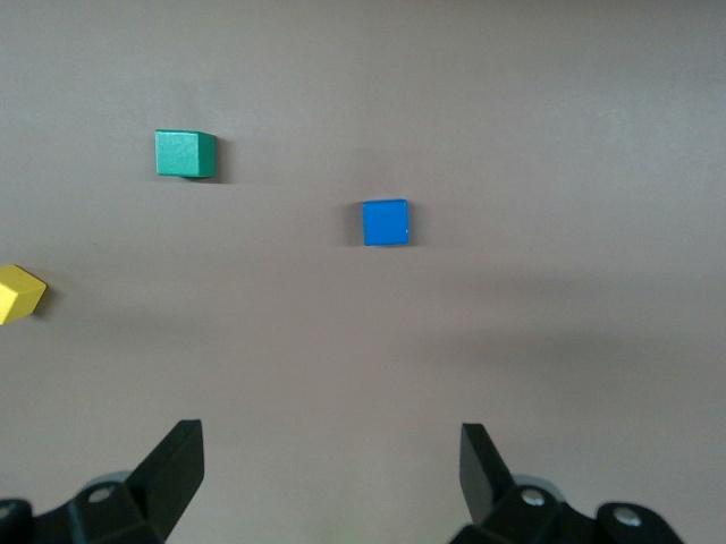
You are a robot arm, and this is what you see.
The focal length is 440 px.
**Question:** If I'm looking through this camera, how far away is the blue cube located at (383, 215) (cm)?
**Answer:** 49.2 centimeters

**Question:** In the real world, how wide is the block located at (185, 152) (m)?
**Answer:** 0.063 meters

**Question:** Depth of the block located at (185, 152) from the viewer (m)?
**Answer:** 0.481 meters

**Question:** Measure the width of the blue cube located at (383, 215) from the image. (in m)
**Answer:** 0.049 meters

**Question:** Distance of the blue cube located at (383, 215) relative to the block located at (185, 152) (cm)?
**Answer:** 23.0 centimeters

